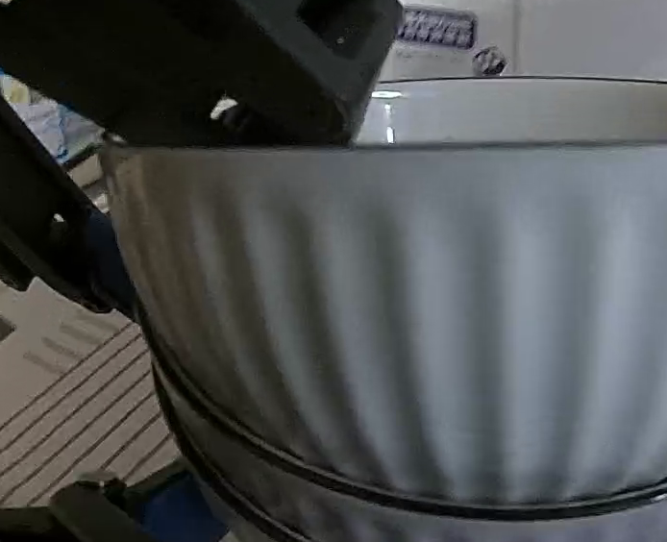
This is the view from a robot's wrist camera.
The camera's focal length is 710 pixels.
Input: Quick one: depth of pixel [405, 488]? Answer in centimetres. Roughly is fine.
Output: roughly 7cm
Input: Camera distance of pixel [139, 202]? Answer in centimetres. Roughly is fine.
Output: roughly 7cm
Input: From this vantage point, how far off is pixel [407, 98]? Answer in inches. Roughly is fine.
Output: roughly 6in
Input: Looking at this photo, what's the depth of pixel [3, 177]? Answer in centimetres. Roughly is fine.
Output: roughly 14cm
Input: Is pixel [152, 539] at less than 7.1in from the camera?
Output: yes
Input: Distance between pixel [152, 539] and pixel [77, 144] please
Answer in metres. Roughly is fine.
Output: roughly 0.37m
